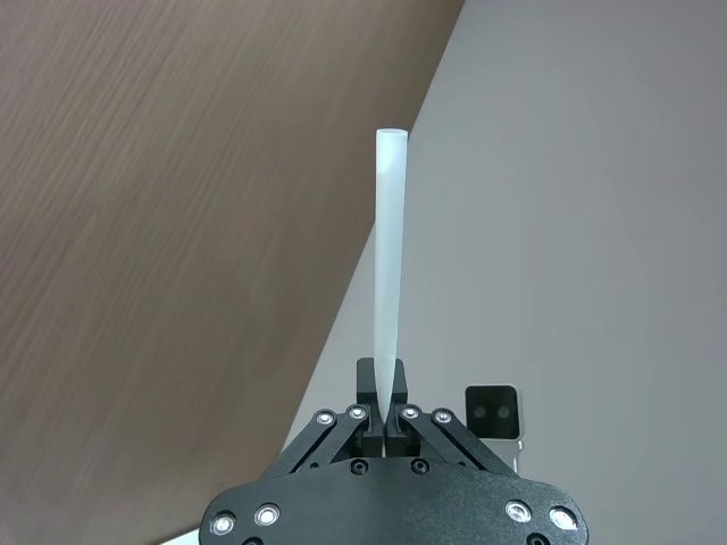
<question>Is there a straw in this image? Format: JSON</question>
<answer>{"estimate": true}</answer>
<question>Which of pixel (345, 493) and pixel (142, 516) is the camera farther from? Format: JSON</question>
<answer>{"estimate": "pixel (142, 516)"}</answer>
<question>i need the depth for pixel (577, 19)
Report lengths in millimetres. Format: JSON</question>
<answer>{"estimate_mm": 853}</answer>
